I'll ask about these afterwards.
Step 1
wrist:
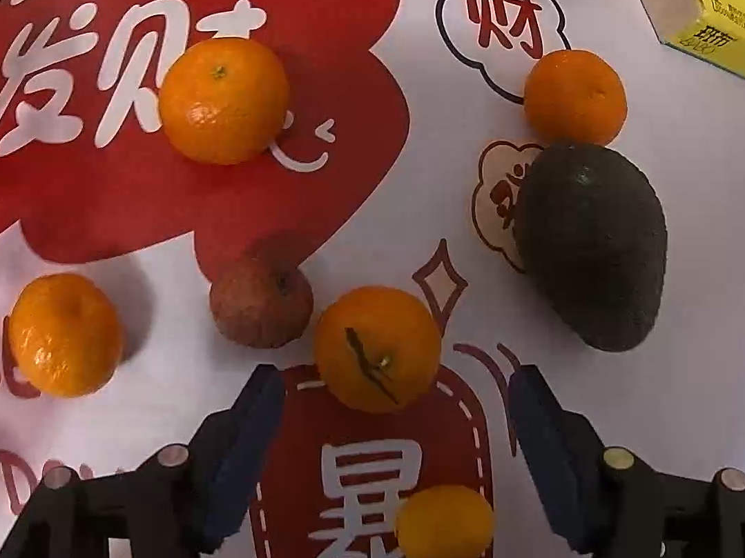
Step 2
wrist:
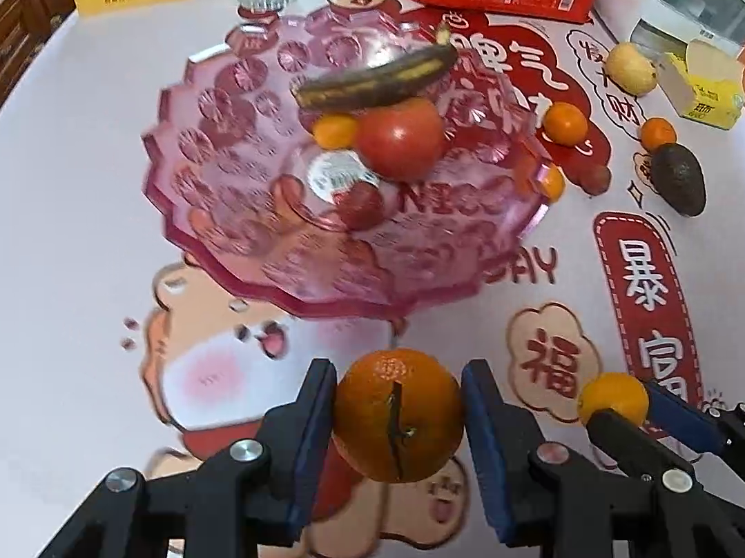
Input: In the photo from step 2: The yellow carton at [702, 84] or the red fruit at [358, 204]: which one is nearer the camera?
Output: the red fruit
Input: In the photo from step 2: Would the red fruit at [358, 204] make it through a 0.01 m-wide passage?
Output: no
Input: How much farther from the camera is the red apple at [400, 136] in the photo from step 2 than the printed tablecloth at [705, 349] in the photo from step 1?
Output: 0.09 m
